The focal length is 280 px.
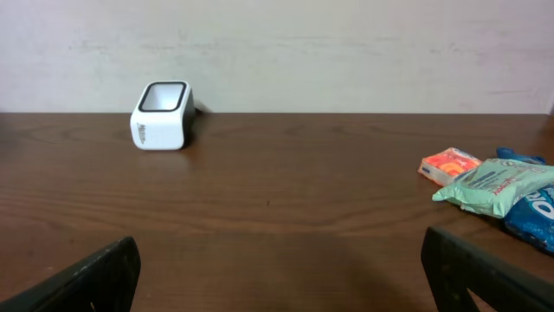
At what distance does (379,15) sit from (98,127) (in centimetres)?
59.8

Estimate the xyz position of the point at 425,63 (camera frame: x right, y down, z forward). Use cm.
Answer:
(30.1, -18.2, 55.6)

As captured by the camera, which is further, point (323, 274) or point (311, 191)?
point (311, 191)

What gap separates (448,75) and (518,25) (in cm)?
13.5

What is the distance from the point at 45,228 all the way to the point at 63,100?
1.359ft

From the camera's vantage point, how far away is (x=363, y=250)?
0.301m

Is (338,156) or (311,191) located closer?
(311,191)

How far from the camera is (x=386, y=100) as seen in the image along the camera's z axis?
59.8 cm

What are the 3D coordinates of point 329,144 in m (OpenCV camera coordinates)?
(0.098, -0.019, 0.500)

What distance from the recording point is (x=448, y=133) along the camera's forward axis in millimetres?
529

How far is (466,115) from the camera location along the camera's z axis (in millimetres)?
598

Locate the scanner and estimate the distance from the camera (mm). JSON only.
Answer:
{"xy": [160, 114], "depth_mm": 463}

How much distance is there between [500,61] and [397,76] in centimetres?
19.7

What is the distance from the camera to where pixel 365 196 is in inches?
14.84

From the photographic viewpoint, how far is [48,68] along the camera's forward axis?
0.592m

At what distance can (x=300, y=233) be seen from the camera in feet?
1.060

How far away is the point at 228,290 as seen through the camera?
264 mm

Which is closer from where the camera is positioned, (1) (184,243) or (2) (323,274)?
(2) (323,274)

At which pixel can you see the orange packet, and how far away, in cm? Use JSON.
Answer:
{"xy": [449, 165], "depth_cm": 38.3}
